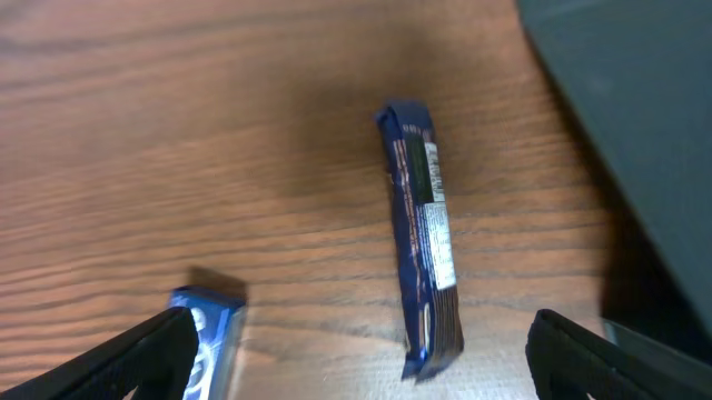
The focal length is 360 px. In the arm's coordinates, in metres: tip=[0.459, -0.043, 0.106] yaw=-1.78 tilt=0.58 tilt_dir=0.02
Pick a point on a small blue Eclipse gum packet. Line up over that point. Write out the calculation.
Small blue Eclipse gum packet: at (421, 226)
Going straight down, the gripper lands at: (385, 281)
Offset right in the picture ≈ 0.019 m
Offset up in the picture ≈ 0.031 m
Picture right, in the arm's axes = (cos(yaw), sin(yaw)) = (cos(-1.78), sin(-1.78)) = (-0.208, -0.978)
Picture up, in the arm's axes = (-sin(yaw), cos(yaw)) = (0.978, -0.208)
Move = offset right × picture right + offset up × picture up = 0.019 × (-0.208, -0.978) + 0.031 × (0.978, -0.208) = (0.026, -0.025) m
Target = tip + move = (0.459, -0.043) + (0.026, -0.025) = (0.485, -0.068) m
Length of the move = √(0.026² + (-0.025)²) = 0.036 m
Lined up to begin with (within 0.02 m)? 0.036 ≥ 0.02, so no
